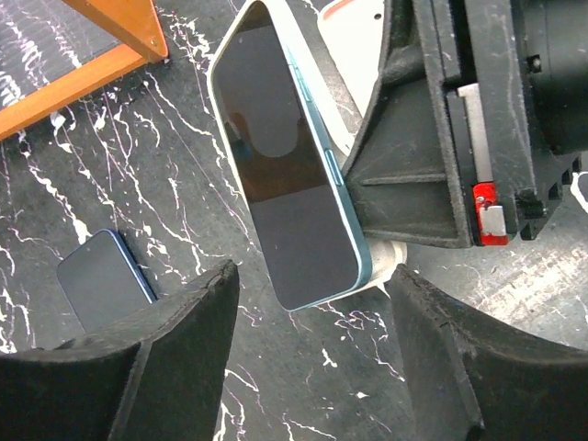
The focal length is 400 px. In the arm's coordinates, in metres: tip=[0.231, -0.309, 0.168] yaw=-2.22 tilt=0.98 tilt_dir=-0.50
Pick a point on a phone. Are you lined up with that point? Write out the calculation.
Phone: at (100, 277)
Going straight down, the gripper lands at: (324, 269)
Offset right in the picture: about -0.218 m
Offset up in the picture: about -0.014 m
Picture right, in the arm's axes = (cos(yaw), sin(yaw)) = (cos(-2.22), sin(-2.22)) = (-0.605, -0.797)
Picture up, in the arm's axes = (-sin(yaw), cos(yaw)) = (0.797, -0.605)
Move = offset right * picture right + offset up * picture up = -0.218 * (-0.605, -0.797) + (-0.014) * (0.797, -0.605) = (0.121, 0.182) m
Target = tip + move = (0.231, -0.309) + (0.121, 0.182) = (0.352, -0.127) m
Length of the move = sqrt(0.121^2 + 0.182^2) = 0.219 m
Lined up (within 0.02 m)? 0.219 >= 0.02, so no
